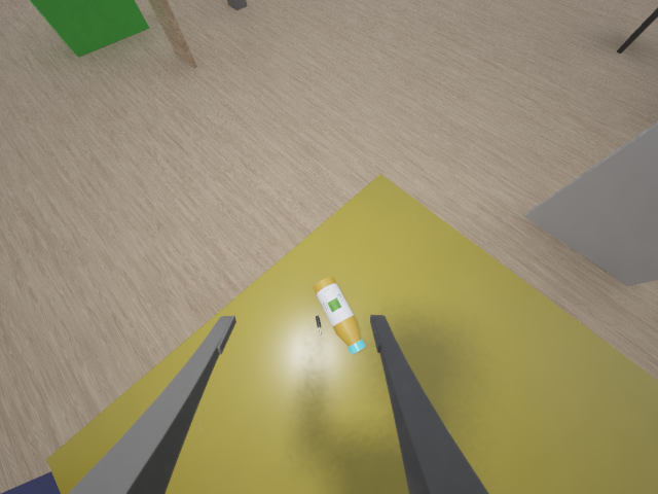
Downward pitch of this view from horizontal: 66°
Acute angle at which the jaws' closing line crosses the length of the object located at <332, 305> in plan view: 63°
